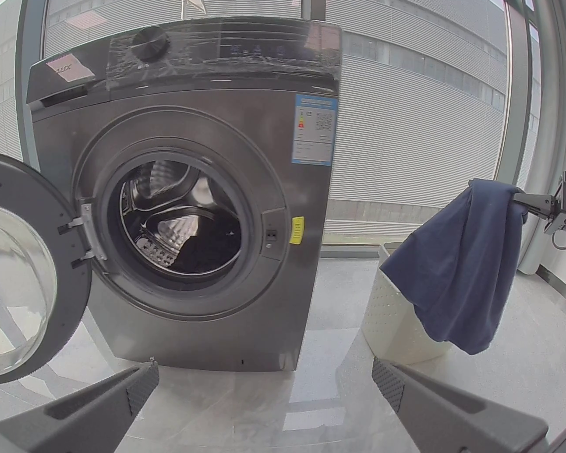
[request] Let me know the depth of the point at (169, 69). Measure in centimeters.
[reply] 28.5
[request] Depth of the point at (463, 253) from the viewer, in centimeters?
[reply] 33.4
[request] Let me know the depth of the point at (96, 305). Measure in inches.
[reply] 17.8
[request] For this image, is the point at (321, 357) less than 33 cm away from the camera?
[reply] Nope
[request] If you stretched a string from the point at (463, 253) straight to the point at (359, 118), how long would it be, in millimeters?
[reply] 986
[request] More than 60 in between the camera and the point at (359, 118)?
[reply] Nope
